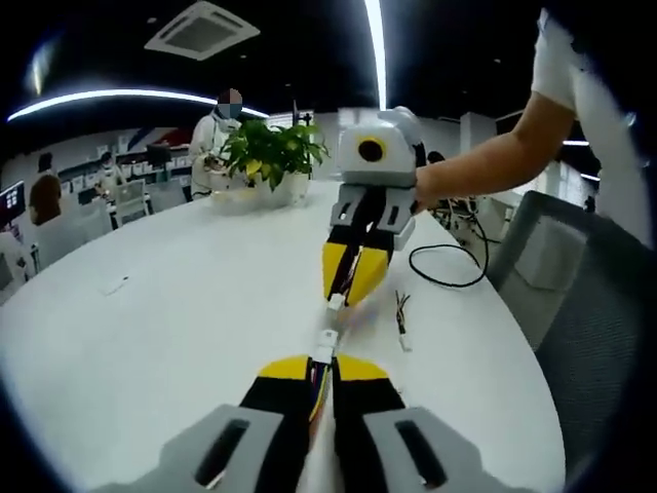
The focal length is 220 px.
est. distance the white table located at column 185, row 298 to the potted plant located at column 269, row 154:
20.9 in
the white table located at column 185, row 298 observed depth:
9.0 in
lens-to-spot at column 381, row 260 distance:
6.4 in
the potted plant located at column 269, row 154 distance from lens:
24.1 in
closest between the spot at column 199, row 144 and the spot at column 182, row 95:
the spot at column 199, row 144
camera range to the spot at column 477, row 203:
121.9 in
